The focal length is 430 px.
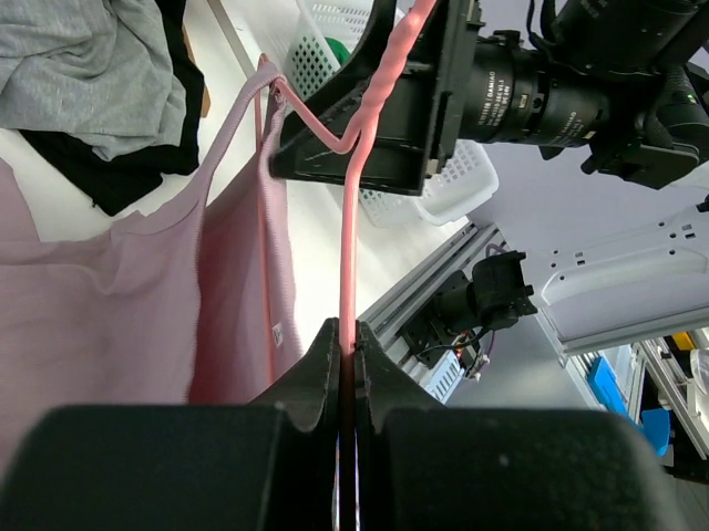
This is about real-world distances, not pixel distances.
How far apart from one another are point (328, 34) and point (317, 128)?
0.515 meters

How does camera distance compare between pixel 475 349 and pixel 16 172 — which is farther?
pixel 475 349

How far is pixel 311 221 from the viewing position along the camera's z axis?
548 mm

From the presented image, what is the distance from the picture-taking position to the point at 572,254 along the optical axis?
20.79 inches

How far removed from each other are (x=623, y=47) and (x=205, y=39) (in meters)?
0.490

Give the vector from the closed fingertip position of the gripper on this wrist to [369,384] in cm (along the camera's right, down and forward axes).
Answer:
(0.5, 0.4, -6.3)

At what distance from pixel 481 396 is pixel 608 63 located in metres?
0.515

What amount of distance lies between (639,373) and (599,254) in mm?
800

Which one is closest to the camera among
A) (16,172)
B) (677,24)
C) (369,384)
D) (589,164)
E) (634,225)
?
(369,384)

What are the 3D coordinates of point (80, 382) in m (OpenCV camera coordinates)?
(-0.207, 0.085, 0.321)

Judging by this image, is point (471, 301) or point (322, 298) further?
point (471, 301)

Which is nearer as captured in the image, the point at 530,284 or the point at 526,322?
the point at 530,284

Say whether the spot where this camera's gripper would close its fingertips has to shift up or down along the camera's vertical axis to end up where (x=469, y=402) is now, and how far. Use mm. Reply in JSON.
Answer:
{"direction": "down", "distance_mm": 172}

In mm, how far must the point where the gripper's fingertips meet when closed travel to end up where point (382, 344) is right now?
406

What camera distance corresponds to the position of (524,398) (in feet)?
2.351

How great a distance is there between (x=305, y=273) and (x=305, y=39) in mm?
297

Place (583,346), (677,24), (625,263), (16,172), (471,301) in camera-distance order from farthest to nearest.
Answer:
(583,346)
(471,301)
(625,263)
(16,172)
(677,24)

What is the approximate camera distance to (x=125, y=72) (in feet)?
1.298

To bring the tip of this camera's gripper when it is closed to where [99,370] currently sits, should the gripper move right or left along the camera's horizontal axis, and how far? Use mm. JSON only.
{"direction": "left", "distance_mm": 196}

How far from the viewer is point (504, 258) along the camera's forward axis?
1.807ft

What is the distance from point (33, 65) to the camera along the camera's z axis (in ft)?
1.116

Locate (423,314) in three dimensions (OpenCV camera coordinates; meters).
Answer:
(0.095, 0.063, 0.606)

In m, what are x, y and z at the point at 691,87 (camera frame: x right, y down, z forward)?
(0.208, -0.113, 0.265)

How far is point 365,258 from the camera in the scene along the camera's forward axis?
1.930 feet

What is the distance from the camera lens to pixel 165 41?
434 mm

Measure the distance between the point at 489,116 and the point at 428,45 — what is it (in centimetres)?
6.2

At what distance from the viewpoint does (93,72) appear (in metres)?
0.377
